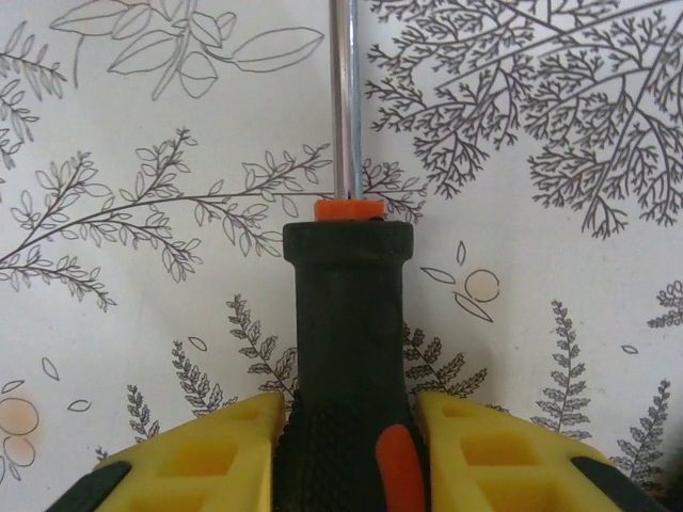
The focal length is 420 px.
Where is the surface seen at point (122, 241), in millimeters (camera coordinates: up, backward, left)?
(3, -100, 54)

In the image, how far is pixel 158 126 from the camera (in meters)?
0.10

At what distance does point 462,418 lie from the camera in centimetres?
7.8

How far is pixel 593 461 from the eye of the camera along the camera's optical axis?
62mm

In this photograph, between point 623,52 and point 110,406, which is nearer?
point 623,52

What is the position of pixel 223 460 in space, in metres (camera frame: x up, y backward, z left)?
(-0.032, -0.064, 0.019)

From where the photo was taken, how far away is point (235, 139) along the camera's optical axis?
0.307 feet

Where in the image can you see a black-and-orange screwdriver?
(347, 309)

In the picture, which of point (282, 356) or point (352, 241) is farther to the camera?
point (282, 356)

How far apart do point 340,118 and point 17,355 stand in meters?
0.10

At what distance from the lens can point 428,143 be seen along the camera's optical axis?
0.09 metres

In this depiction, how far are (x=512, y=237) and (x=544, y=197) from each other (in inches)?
0.40

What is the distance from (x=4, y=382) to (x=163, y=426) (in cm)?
4.6

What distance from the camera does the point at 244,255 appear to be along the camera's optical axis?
9.7 centimetres

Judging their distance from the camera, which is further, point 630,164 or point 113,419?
point 113,419

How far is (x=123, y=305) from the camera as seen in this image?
103mm

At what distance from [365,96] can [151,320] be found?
0.241 feet

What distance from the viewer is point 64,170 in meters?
0.10
